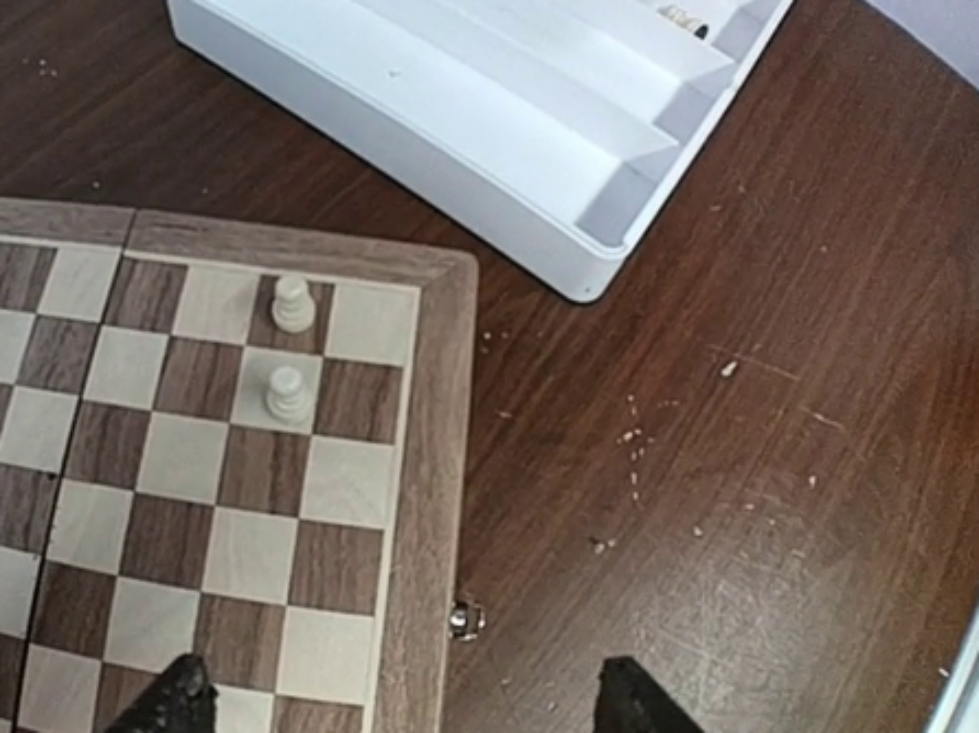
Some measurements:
[request] Say whether the arm needs to shift left or right to align with the tiny cream-white pawn @ (295, 308).
[A] right
[B] left
[reply] B
[request] How far is the white three-compartment tray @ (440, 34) beyond where the jaws currently end, along the gripper axis?
[A] 16.3 centimeters
[B] 68.7 centimeters
[C] 33.4 centimeters
[reply] C
[request] What's the left-right and up-down distance between where the gripper is pointing and the white three-compartment tray?
[A] right 1.6 centimeters and down 6.8 centimeters
[B] right 1.6 centimeters and up 6.8 centimeters
[reply] B
[request] What is the depth gap between the gripper fingertips and the tiny cream-white pawn @ (295, 308), along the approach direction only?
[A] 18.0 centimeters
[B] 11.0 centimeters
[C] 48.0 centimeters
[D] 29.4 centimeters
[reply] A
